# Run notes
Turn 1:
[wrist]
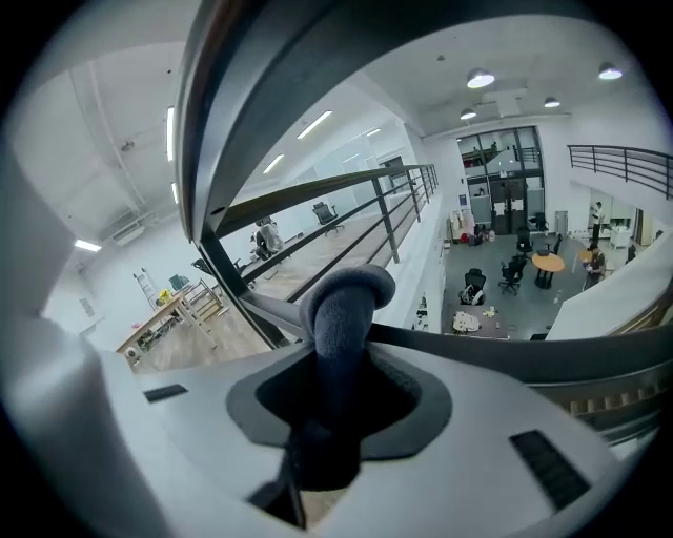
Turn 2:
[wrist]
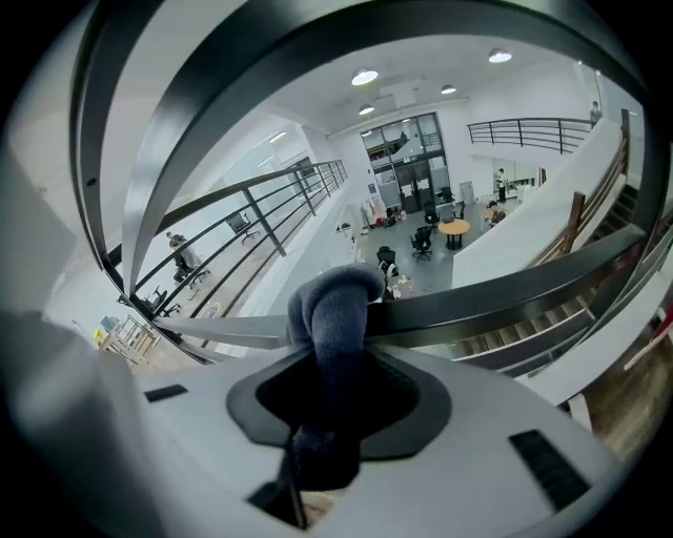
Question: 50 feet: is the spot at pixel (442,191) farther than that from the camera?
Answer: no

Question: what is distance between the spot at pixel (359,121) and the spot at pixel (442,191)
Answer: 17.8 feet

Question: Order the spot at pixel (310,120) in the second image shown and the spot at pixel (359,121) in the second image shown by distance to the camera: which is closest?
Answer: the spot at pixel (310,120) in the second image shown

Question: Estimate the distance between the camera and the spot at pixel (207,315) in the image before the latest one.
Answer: 9.1 feet

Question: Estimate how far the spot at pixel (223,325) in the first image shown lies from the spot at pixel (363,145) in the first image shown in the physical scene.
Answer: 19.3 feet

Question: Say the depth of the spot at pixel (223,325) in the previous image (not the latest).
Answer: 7.5 feet

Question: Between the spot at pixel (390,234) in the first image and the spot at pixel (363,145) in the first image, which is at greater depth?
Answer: the spot at pixel (363,145) in the first image

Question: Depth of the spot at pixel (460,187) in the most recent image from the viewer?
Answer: 21.4 feet

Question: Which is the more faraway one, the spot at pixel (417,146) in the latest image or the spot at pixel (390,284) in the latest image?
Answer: the spot at pixel (417,146) in the latest image

